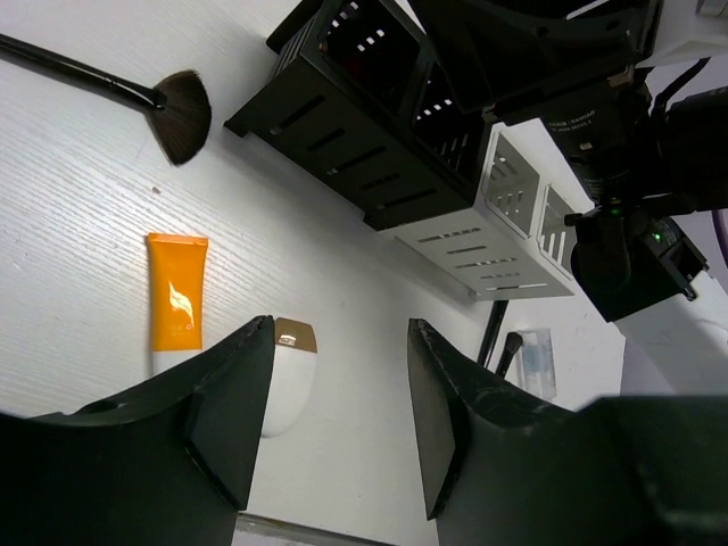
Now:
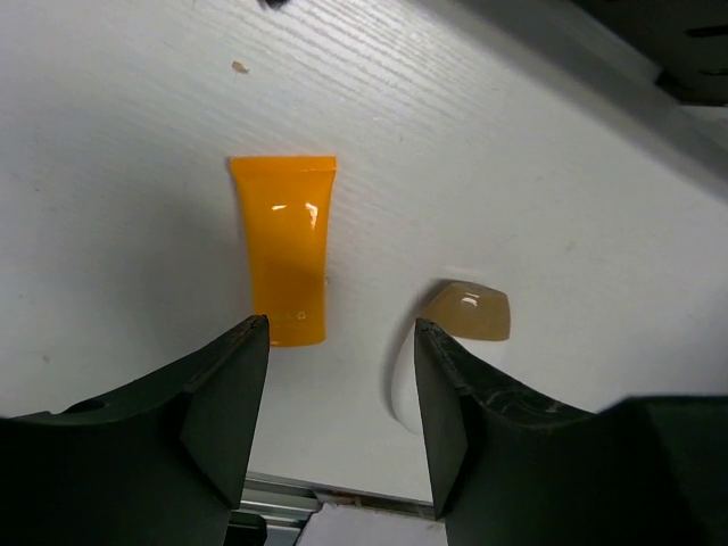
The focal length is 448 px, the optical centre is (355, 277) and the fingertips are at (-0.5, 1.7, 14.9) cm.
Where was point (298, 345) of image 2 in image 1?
[185, 348]
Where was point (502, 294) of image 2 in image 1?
[309, 324]
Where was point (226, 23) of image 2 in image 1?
[151, 169]
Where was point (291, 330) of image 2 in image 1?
[180, 336]
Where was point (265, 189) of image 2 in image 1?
[169, 254]
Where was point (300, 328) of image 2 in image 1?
[187, 335]
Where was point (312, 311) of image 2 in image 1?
[194, 326]
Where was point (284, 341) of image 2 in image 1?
[175, 346]
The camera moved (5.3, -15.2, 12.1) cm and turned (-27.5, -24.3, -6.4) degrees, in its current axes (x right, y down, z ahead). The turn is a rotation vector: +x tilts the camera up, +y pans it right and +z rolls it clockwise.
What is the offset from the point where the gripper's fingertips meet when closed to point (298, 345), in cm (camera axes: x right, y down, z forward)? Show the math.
In image 1: (185, 348)
Lens distortion: small
Corrected for the turn = (185, 348) rotated by (27.5, 24.3, 6.4) degrees = (388, 118)
Shift in y = 118 - 345 = -227 px
Pixels from centre = 118 - 277 = -159 px
Depth = (focal length * move down - pixels from centre * move ahead) / shift = (448 * (-15.2) - (-159) * 12.1) / (-227) = (-6809.6 - (-1923.9)) / (-227) = -4885.7 / (-227) = 21.5 cm
Right of the camera = (x - centre x) * depth / focal length = (298 - 355) * 21.5 / 448 = -2.7 cm
Down from the camera = (y - centre y) * depth / focal length = (345 - 277) * 21.5 / 448 = 3.3 cm
Offset = (right, down, depth) - fingertips = (-2.7, 3.3, 21.5) - (-0.5, 1.7, 14.9) = (-2.2, 1.6, 6.6) cm
Between the fingers? no
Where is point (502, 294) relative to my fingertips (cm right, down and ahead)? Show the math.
In image 1: (309, 324)
Lens distortion: small
Corrected for the turn = (309, 324) rotated by (27.5, 24.3, 6.4) degrees = (520, 100)
Shift in y = 100 - 294 = -194 px
Pixels from centre = 100 - 277 = -177 px
Depth = (focal length * move down - pixels from centre * move ahead) / shift = (448 * (-15.2) - (-177) * 12.1) / (-194) = (-6809.6 - (-2141.7)) / (-194) = -4667.9 / (-194) = 24.1 cm
Right of the camera = (x - centre x) * depth / focal length = (502 - 355) * 24.1 / 448 = 7.9 cm
Down from the camera = (y - centre y) * depth / focal length = (294 - 277) * 24.1 / 448 = 0.9 cm
Offset = (right, down, depth) - fingertips = (7.9, 0.9, 24.1) - (-0.5, 1.7, 14.9) = (8.4, -0.8, 9.2) cm
Between the fingers? no
